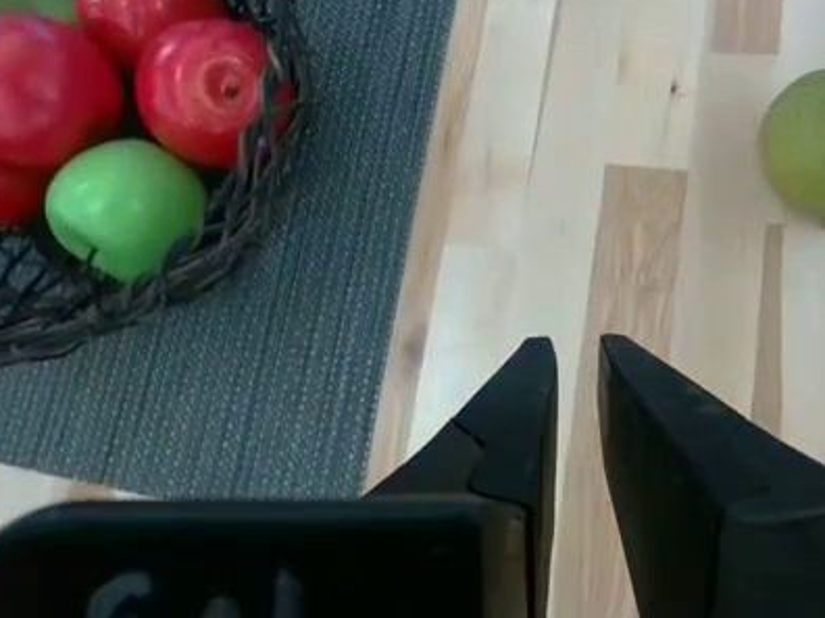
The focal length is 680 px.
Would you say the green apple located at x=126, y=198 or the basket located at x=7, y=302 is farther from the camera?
basket
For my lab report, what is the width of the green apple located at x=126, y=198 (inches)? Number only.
2.7
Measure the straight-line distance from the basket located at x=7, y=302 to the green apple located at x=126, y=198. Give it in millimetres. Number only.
131
